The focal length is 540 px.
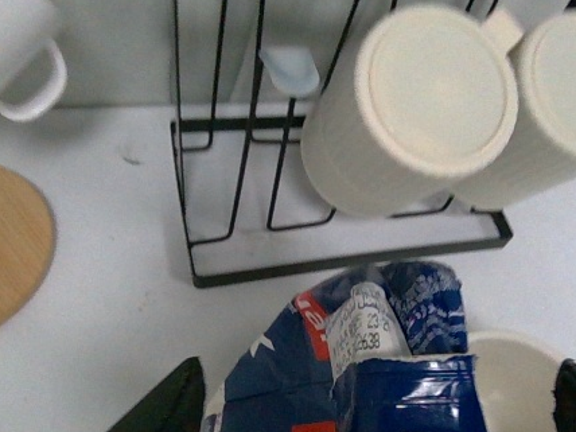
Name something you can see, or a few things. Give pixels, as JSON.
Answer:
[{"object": "cup", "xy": [529, 417]}, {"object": "milk", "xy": [334, 429]}]

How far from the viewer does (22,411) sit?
26.8 cm

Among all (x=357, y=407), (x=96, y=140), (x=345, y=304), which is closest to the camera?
(x=357, y=407)

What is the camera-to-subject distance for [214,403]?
0.18 metres

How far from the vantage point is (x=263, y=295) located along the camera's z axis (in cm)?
32.6

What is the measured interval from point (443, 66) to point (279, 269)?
163 millimetres

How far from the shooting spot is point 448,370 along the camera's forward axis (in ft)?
0.29

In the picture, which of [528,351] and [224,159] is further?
[224,159]

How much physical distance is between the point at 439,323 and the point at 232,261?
0.24 metres

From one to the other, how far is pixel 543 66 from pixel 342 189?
0.11m

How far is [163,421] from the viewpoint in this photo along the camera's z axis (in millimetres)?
78

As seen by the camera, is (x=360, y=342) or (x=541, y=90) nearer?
(x=360, y=342)

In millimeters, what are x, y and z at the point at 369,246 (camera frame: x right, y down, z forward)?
(54, 21, 355)

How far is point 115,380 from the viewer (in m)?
0.28

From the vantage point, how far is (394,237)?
362 mm

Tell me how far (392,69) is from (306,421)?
0.14 m

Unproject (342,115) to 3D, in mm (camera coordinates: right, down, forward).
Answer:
(23, -42, 227)

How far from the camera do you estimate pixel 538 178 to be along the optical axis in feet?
0.85
